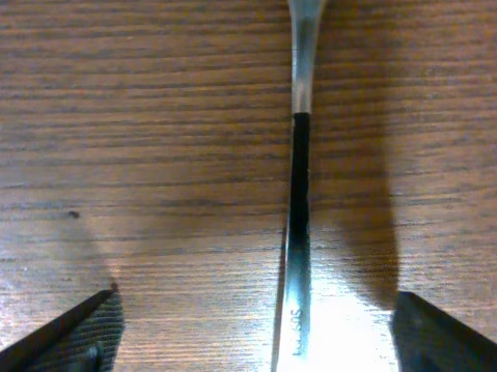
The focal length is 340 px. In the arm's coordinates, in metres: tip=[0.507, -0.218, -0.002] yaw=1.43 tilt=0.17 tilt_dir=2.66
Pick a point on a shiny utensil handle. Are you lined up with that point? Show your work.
Shiny utensil handle: at (294, 332)
Going straight down, the gripper lands at: (251, 299)
Gap right in the picture ≈ 0.013 m
Gap up in the picture ≈ -0.012 m
Picture right, in the arm's axes = (cos(yaw), sin(yaw)) = (cos(1.43), sin(1.43)) = (0.140, 0.990)
Picture up, in the arm's axes = (-sin(yaw), cos(yaw)) = (-0.990, 0.140)
Move = gap right * picture right + gap up * picture up = 0.013 * (0.140, 0.990) + (-0.012) * (-0.990, 0.140) = (0.014, 0.011) m
Target = tip + move = (0.507, -0.218) + (0.014, 0.011) = (0.521, -0.207) m
Distance to move = sqrt(0.014^2 + 0.011^2) = 0.018 m
Lined up (within 0.02 m)? 0.018 < 0.02, so yes
